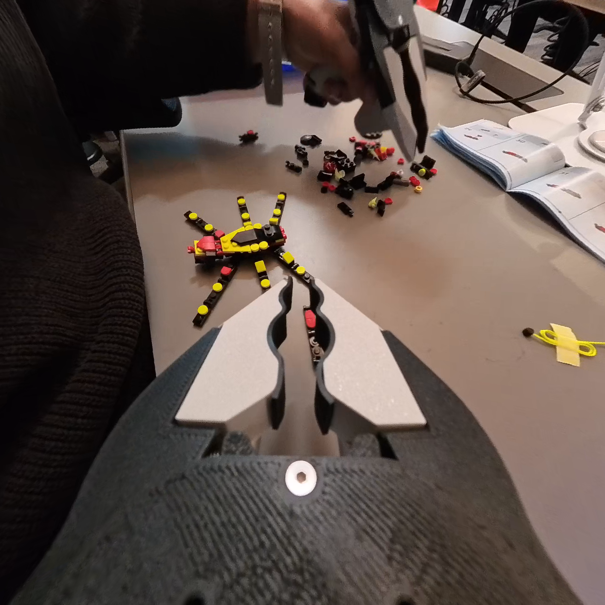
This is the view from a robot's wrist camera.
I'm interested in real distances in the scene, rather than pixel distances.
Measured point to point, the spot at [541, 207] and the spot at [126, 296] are 427 mm apart.
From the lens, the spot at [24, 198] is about 162 mm away.
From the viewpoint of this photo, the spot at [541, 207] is 287 mm away.
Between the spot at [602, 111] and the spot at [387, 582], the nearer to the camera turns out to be the spot at [387, 582].
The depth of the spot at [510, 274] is 241 mm.
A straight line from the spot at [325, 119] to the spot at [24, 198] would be 368 mm long.
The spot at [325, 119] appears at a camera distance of 379 mm.
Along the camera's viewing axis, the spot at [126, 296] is 191 mm out.
